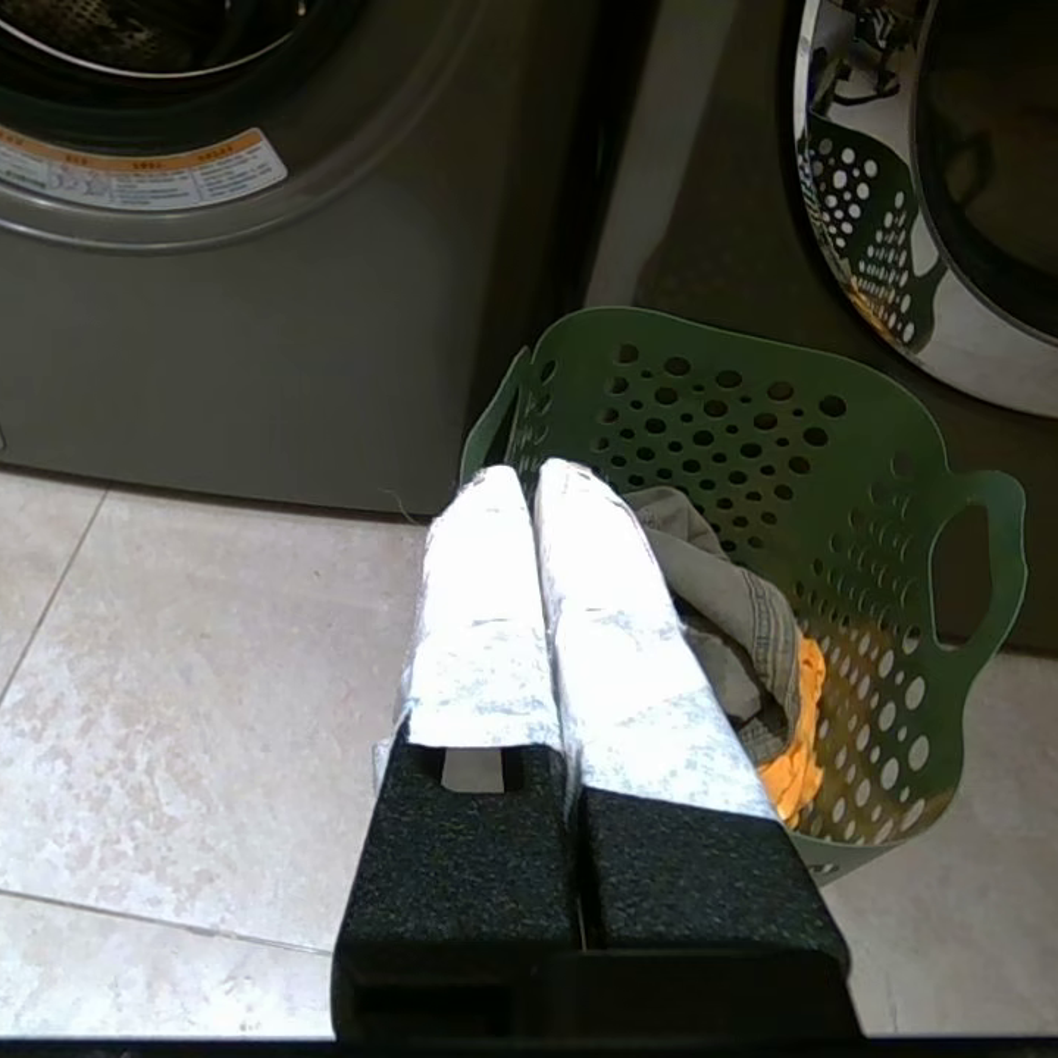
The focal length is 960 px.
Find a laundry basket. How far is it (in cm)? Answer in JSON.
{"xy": [764, 423], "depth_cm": 72.4}
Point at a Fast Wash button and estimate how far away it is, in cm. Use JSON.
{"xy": [229, 171], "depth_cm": 64.9}
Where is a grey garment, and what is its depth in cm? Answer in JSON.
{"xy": [738, 614], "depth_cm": 65.3}
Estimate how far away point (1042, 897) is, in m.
0.764
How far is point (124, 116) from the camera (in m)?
0.635
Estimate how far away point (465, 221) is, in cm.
67.4
